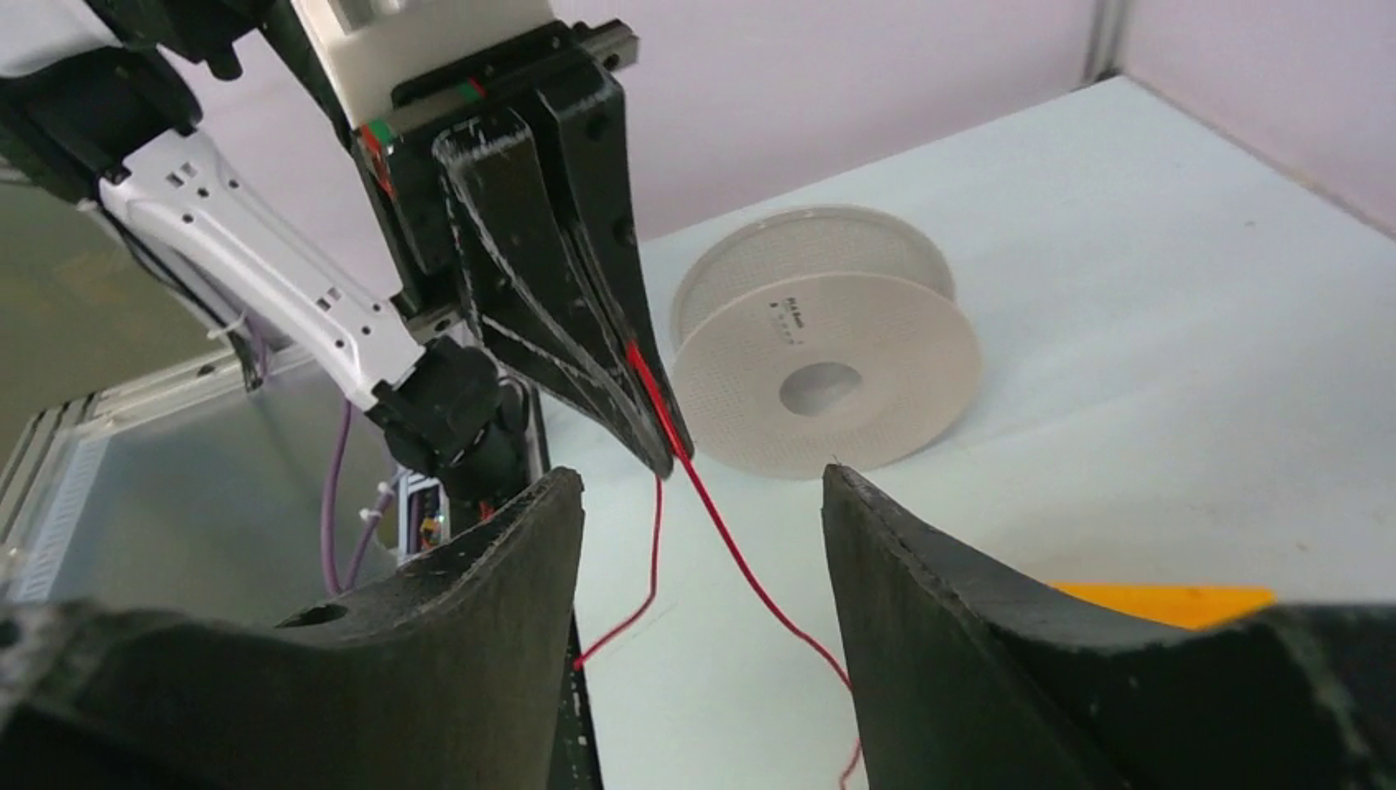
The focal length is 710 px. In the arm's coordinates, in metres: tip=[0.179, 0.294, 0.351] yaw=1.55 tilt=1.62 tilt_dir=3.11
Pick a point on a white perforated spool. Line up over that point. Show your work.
White perforated spool: pixel (823, 354)
Where the gripper would land: below the image
Offset right in the image ≈ 0.034 m
Offset up in the image ≈ 0.218 m
Image right, in the arm's axes = (cos(yaw), sin(yaw)) = (cos(1.55), sin(1.55)) = (0.021, 1.000)
Image up, in the arm's axes = (-sin(yaw), cos(yaw)) = (-1.000, 0.021)
Move = offset right × image right + offset up × image up = 0.034 × (0.021, 1.000) + 0.218 × (-1.000, 0.021) = (-0.217, 0.039) m
Target = tip + move = (0.179, 0.294) + (-0.217, 0.039) = (-0.038, 0.333) m
Length of the move = √((-0.217)² + 0.039²) = 0.220 m
Lined up to begin with (within 0.02 m)? 0.220 ≥ 0.02, so no
